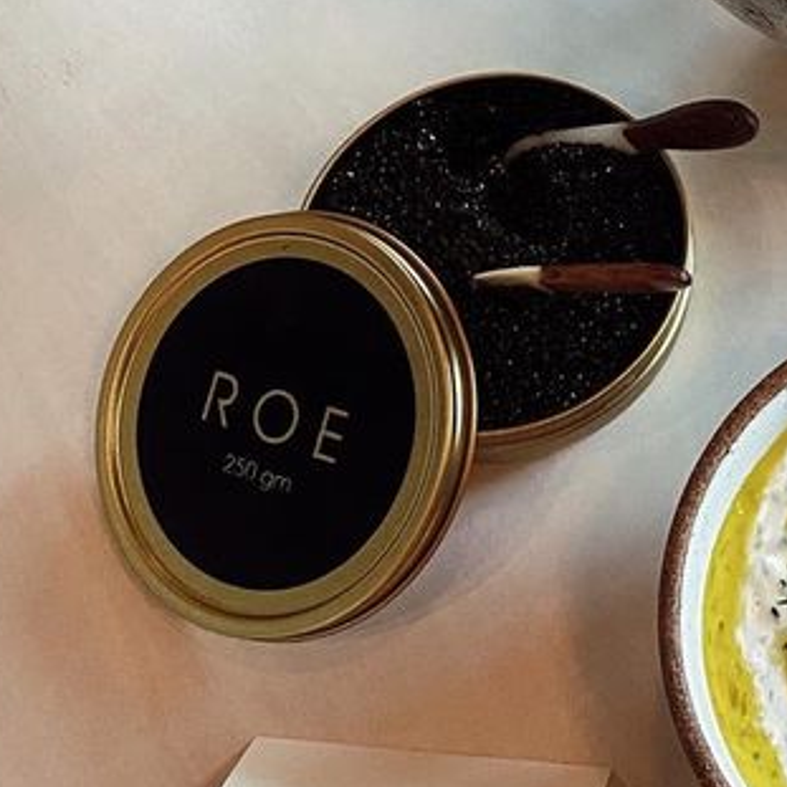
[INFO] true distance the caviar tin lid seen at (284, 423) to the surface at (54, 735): 103 mm
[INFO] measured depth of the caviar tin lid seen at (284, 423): 743 mm
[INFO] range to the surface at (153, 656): 777 mm
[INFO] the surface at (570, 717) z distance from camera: 769 mm
